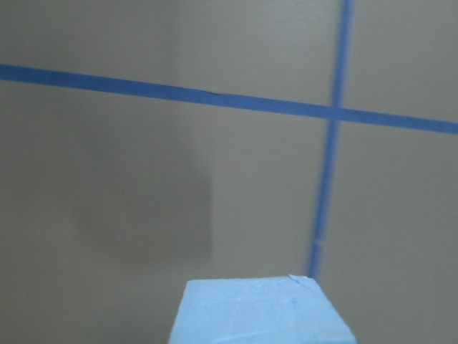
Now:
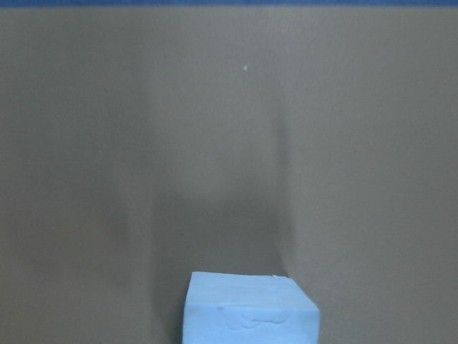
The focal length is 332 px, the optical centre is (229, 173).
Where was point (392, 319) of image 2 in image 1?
out of view
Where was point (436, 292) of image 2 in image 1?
out of view
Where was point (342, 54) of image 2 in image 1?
out of view
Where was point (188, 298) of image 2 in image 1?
moved
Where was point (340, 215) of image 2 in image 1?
out of view
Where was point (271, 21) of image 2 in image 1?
out of view
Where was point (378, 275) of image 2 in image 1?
out of view
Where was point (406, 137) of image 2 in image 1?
out of view
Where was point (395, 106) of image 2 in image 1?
out of view
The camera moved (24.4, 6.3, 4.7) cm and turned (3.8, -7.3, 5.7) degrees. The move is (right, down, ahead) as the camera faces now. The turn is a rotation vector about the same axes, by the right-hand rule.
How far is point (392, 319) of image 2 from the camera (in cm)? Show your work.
In image 1: out of view, so can't triangulate
Estimated depth ≈ 21.3 cm
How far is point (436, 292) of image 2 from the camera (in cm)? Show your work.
In image 1: out of view, so can't triangulate
Estimated depth ≈ 21.5 cm
